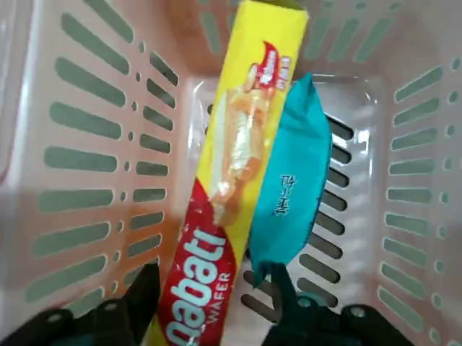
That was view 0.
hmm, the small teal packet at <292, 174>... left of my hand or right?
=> right
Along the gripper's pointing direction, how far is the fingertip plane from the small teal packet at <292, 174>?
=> 0.7 inches
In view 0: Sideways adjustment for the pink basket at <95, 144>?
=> left 2.0 inches
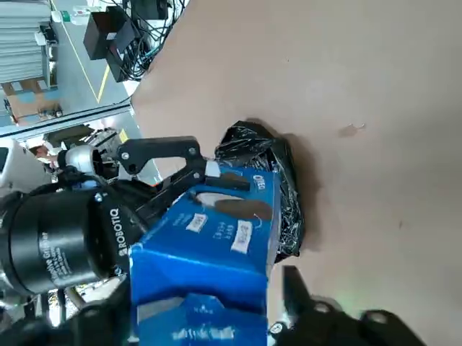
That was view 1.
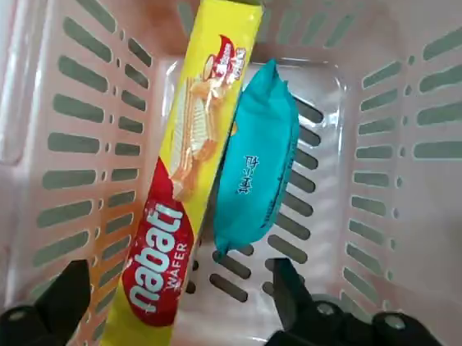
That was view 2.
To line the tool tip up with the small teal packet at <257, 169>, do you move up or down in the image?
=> up
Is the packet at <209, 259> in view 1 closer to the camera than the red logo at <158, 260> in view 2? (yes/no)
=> yes
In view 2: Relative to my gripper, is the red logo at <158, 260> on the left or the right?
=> left
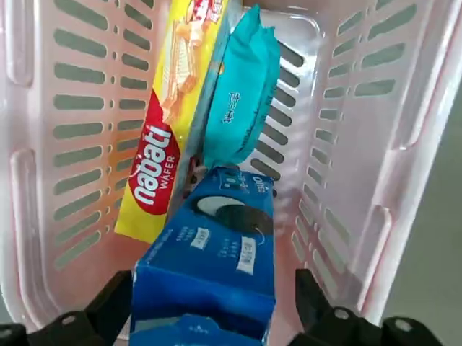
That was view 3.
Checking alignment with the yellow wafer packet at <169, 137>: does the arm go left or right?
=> left
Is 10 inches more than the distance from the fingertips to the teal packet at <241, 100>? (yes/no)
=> yes
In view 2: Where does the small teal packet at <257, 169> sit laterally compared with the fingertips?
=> right 1.7 inches
